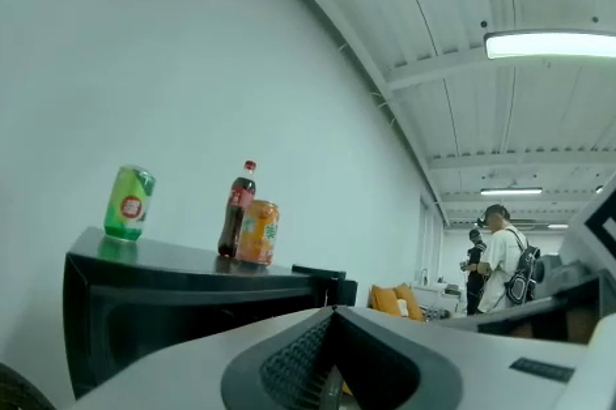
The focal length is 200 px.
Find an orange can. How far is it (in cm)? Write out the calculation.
Location: (258, 233)
Endpoints: (241, 229), (275, 235)
Apparent size = sqrt((275 - 241)**2 + (235 - 229)**2) = 35 px
Real size ~ 5.9 cm
Distance = focal length * real size / apparent size = 200 * 5.9 / 35 = 33.7 cm
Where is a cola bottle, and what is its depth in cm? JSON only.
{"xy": [243, 188], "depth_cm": 44.9}
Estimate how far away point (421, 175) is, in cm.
311.0
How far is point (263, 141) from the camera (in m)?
0.843
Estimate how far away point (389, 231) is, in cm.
199.3
